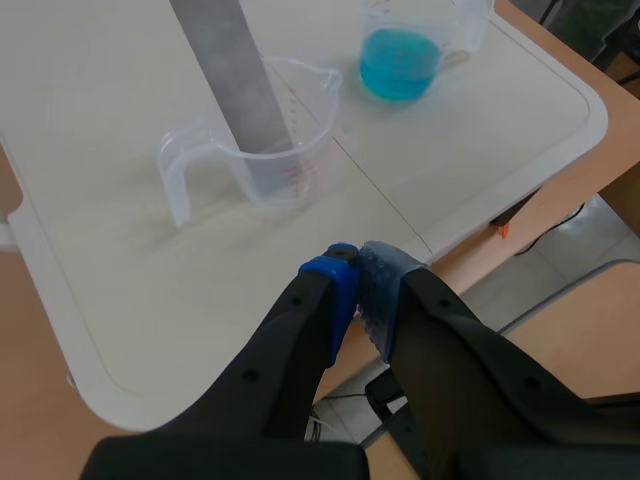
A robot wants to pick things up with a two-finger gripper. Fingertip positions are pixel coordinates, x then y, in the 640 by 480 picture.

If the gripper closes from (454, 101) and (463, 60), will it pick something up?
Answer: No

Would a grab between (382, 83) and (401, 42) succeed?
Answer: Yes

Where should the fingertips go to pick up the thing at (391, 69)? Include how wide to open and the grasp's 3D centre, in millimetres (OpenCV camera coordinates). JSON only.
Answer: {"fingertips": [[353, 38], [438, 75]], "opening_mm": 88, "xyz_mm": [67, -176, 360]}

